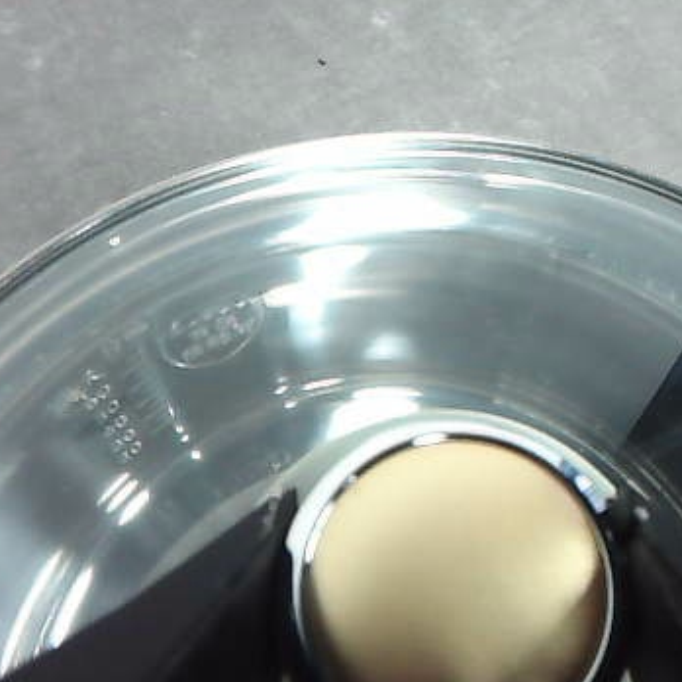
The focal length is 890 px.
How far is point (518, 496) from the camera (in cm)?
11.2
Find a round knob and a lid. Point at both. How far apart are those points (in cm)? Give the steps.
Round knob: pixel (459, 583), depth ≈ 10.8 cm
Lid: pixel (289, 308), depth ≈ 19.5 cm
Gap across the image ≈ 5.2 cm
Depth gap = 19.5 - 10.8 = 8.7 cm
Straight-line distance = √(gap across the image² + depth gap²) = √(5.2² + 8.7²) = 10.1 cm
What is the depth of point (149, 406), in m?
0.193
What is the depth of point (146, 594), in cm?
9.7
